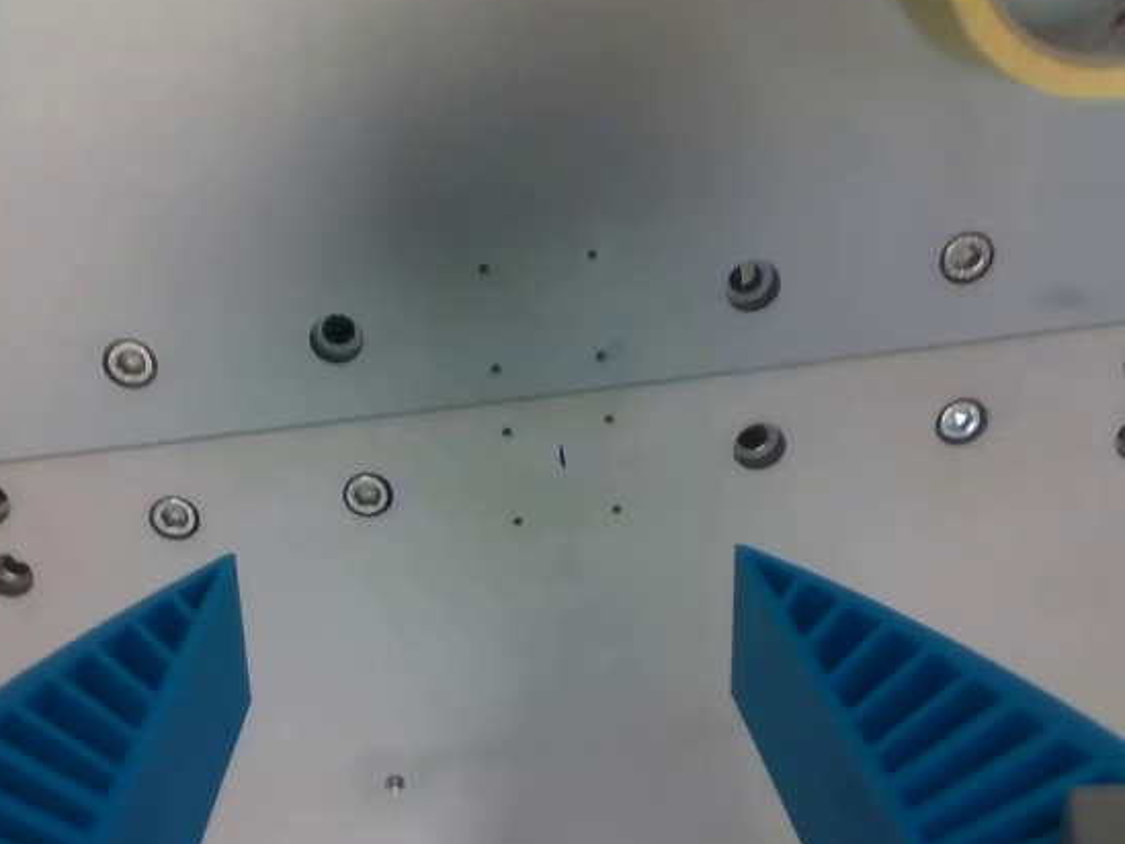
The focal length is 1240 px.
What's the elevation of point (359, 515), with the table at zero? 0 millimetres
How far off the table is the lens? 403 millimetres
